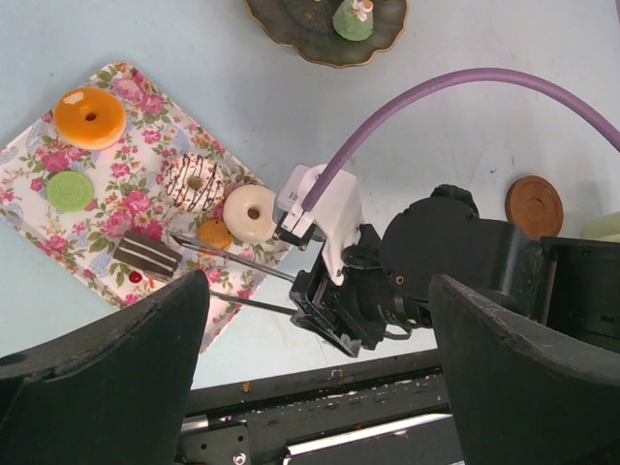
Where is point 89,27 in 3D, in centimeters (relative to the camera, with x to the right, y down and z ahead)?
(-25.6, -23.8, 48.8)

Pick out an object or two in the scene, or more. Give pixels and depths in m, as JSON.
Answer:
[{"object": "white doughnut", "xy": [250, 213], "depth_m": 0.498}, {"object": "chocolate-striped doughnut", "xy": [193, 181], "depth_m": 0.468}, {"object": "orange doughnut", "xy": [88, 118], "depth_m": 0.447}, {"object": "floral-print tray", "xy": [15, 183], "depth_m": 0.442}]

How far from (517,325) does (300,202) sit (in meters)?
0.18

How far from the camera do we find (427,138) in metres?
0.61

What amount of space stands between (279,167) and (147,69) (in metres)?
0.19

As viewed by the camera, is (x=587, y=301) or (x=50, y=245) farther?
(x=50, y=245)

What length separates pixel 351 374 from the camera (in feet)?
1.74

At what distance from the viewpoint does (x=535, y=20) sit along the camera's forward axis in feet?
2.34

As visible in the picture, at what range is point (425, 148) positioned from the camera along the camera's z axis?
60.8 centimetres

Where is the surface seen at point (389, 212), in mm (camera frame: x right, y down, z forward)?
(111, -27, 575)

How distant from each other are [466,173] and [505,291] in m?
0.47

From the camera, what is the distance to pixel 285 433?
492mm

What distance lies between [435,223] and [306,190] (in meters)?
0.09

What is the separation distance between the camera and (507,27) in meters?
0.69

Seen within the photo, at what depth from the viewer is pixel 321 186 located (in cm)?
24.8

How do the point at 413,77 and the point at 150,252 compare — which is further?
the point at 413,77

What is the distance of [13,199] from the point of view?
1.442 feet

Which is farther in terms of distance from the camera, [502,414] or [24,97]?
[24,97]
